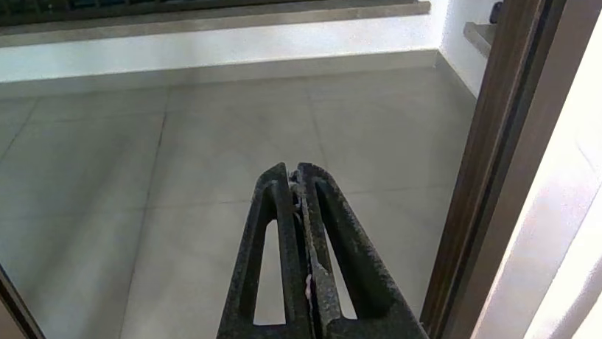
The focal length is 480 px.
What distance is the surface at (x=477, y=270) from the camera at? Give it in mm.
562 millimeters
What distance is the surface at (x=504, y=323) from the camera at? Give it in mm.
544 millimeters
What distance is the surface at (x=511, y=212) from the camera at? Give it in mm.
485 millimeters
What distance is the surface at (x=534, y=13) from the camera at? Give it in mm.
413 millimeters
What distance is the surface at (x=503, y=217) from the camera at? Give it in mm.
496 millimeters
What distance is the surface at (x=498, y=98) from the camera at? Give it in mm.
479 millimeters
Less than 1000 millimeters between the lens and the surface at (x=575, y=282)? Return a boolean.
true
